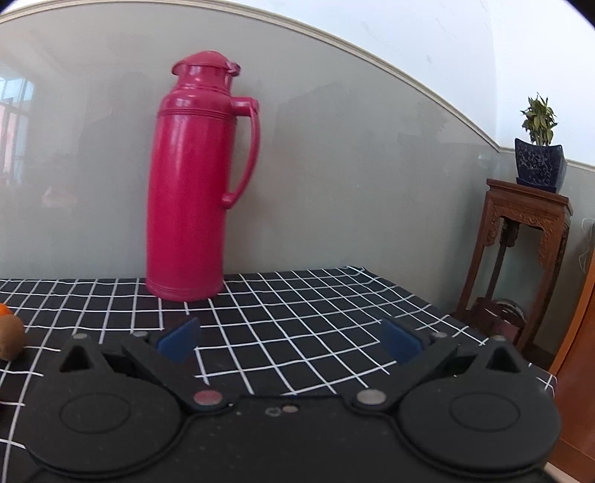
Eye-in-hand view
The spot at pixel x=404, y=469 is how far from the camera? (Unit: cm) Return JSON.
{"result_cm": 3.5}
From where this photo was taken, how far away is the spot at pixel x=151, y=285? (Unit: cm) Return JSON.
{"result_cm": 38.9}
Estimate depth: the spot at pixel x=230, y=28. (Unit: cm) Return JSON.
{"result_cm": 39.3}
Can you estimate how far the spot at pixel x=280, y=232 is from the spot at pixel x=137, y=210? (Unit: cm) Return JSON.
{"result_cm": 28.6}
Is the spot at pixel x=280, y=232 more remote from the camera than the spot at pixel x=137, y=210? Return JSON.
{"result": true}
camera distance: the spot at pixel x=212, y=101 less than the spot at pixel x=371, y=308? Return JSON.
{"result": true}
Measure the spot at pixel x=230, y=28 to the spot at pixel x=151, y=285, straight line. (Unit: cm) Return JSON.
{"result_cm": 49.4}
